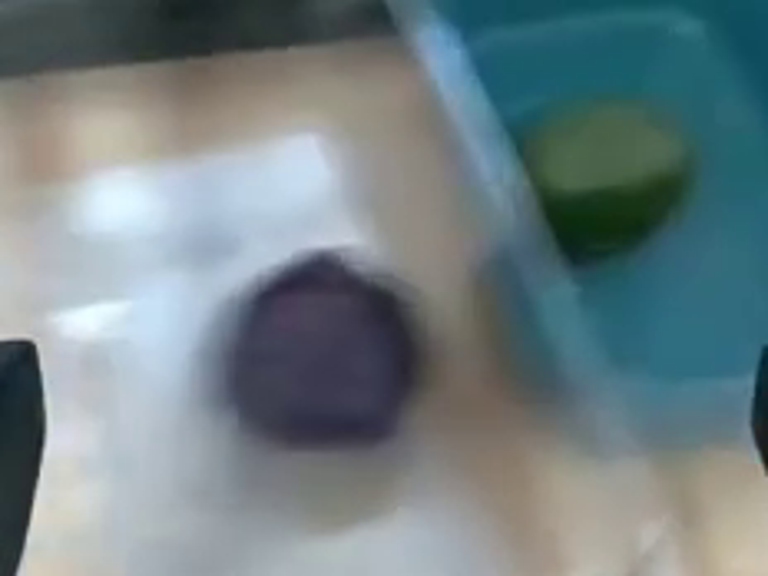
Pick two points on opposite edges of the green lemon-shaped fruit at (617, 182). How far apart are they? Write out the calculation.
Actual size ≈ 4.8 cm
Edge pixels: (584, 105), (642, 242)
Apparent size = √((642 - 584)² + (242 - 105)²) = 149 px
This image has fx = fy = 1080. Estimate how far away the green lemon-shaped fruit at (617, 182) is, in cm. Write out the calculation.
Distance = focal length × actual size / apparent size = 1080 × 4.8 / 149 = 34.8 cm
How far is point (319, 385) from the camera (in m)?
0.323
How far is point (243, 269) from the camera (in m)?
0.373
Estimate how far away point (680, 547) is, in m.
0.319
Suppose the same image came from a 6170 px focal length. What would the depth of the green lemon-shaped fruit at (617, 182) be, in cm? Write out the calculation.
Distance = focal length × actual size / apparent size = 6170 × 4.8 / 149 = 198.8 cm
